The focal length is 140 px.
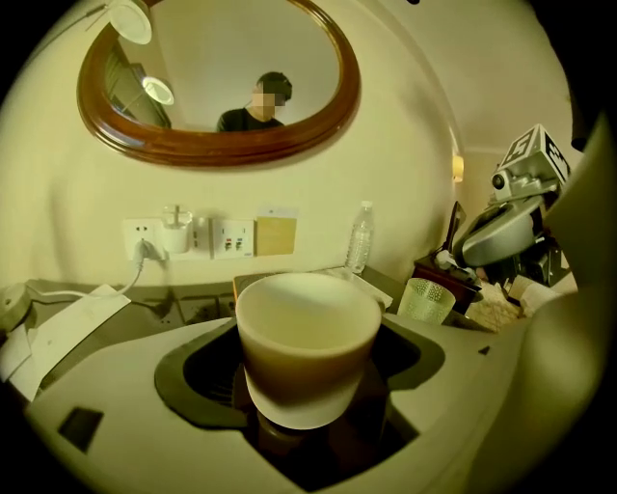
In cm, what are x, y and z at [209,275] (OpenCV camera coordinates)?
(-21.1, 6.7, 29.0)

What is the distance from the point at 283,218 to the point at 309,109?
286 mm

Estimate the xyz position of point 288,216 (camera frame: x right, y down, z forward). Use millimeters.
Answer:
(-38, -70, 352)

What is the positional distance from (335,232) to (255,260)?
9.78 inches

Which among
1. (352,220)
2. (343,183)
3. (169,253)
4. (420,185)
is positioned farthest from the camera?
(420,185)

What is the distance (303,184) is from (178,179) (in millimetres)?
273

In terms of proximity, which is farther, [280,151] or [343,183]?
[343,183]

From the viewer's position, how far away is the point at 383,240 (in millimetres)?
603

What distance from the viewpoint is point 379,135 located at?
1.428 ft

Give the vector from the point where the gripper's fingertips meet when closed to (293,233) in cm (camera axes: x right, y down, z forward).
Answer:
(-3.5, -8.5, 26.0)

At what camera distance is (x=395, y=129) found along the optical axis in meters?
0.48

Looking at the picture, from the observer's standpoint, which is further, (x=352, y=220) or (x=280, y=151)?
(x=352, y=220)

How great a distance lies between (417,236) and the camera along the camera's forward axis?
0.84 m

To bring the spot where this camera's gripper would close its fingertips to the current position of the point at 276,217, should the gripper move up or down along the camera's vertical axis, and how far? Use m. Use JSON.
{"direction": "up", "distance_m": 0.119}

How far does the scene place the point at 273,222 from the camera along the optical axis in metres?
0.34

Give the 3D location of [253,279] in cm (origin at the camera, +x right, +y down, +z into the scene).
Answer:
(-10.8, 7.2, 29.5)

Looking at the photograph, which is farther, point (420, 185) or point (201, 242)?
point (420, 185)

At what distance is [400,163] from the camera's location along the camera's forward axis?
54.1 centimetres

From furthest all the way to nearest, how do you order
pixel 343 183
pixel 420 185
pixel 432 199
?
pixel 432 199 > pixel 420 185 > pixel 343 183

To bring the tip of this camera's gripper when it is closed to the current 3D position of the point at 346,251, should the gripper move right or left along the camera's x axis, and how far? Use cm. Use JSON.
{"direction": "right", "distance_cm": 13.7}

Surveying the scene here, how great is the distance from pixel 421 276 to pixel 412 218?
1.499 ft

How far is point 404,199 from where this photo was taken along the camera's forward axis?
0.62 metres

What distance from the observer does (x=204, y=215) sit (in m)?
0.26

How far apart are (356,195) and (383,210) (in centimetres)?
18.5

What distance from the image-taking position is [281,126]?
263 millimetres

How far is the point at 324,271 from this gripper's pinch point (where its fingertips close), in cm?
28.2

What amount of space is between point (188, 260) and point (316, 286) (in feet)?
0.96
